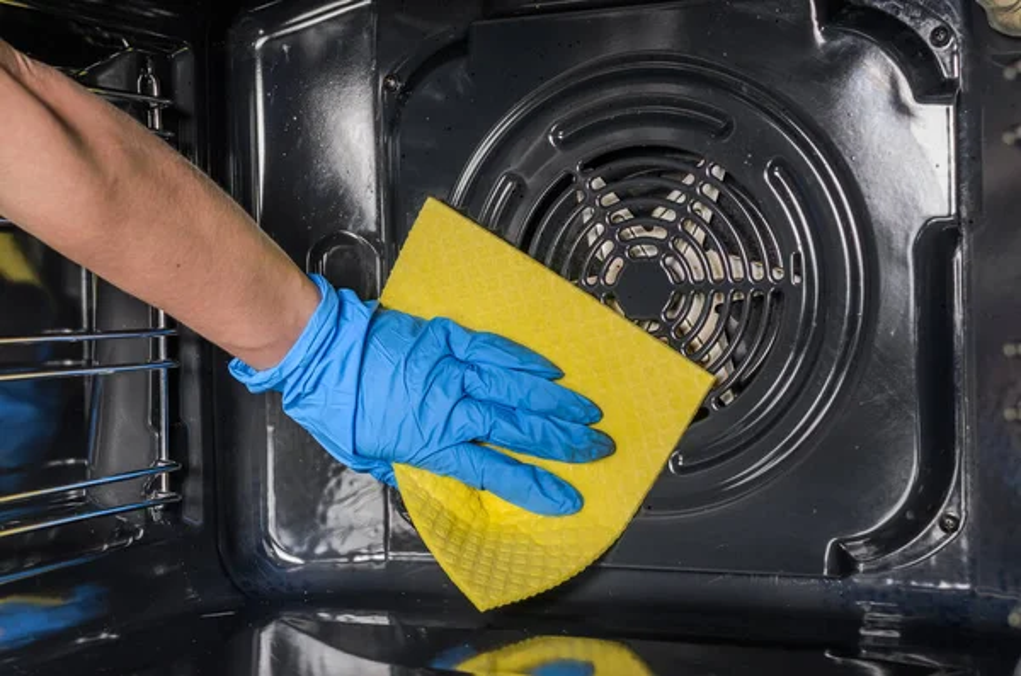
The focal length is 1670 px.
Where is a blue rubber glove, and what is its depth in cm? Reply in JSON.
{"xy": [431, 402], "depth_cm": 88.8}
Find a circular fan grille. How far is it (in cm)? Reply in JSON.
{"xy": [690, 242], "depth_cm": 90.8}
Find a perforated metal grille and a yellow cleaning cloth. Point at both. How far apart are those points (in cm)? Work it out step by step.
Perforated metal grille: at (671, 254), depth ≈ 91.1 cm
Yellow cleaning cloth: at (589, 366), depth ≈ 88.0 cm
Offset in the image plane ≈ 7.6 cm
Depth offset = 91.1 - 88.0 = 3.1 cm
Distance = √(offset in the image plane² + depth offset²) = √(7.6² + 3.1²) = 8.2 cm
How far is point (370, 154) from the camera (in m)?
0.991
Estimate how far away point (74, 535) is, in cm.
91.6
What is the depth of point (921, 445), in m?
0.860
